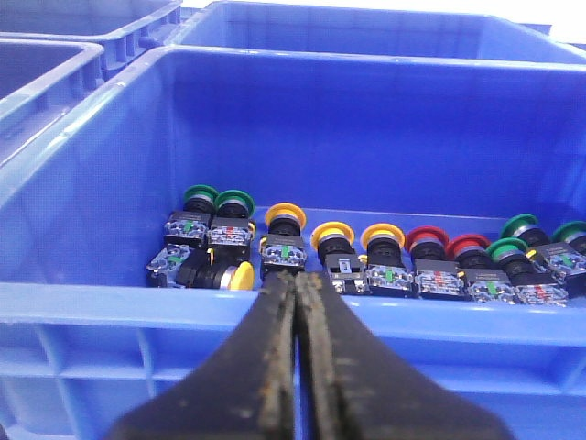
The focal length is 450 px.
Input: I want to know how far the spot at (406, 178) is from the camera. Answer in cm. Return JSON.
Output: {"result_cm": 45.0}
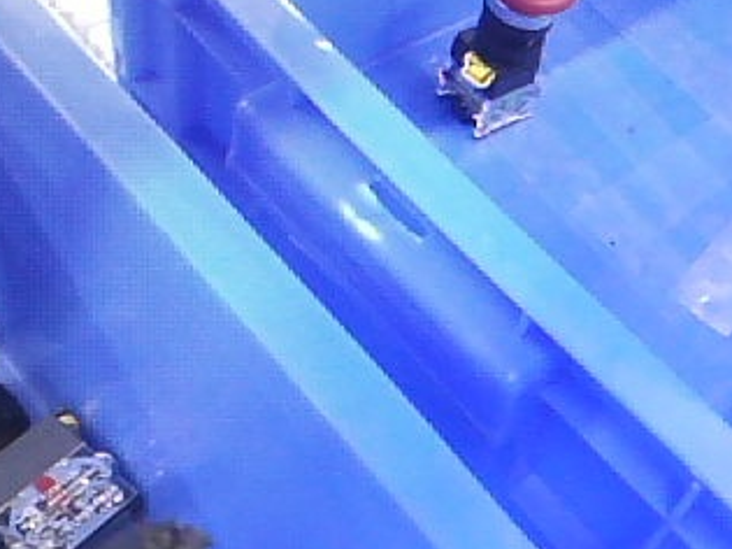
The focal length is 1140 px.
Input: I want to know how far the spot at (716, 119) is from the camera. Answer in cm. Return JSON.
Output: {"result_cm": 51.1}
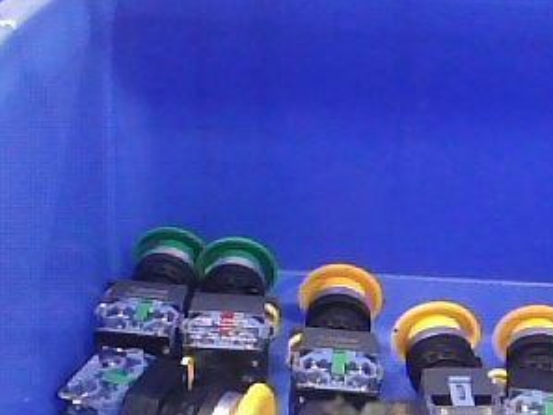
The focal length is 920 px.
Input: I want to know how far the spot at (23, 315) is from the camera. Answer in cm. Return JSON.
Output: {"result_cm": 31.9}
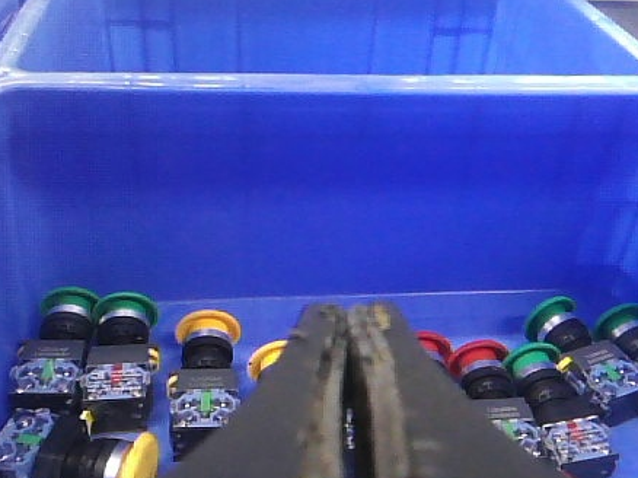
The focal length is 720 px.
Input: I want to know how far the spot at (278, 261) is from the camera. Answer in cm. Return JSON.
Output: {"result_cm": 47.1}
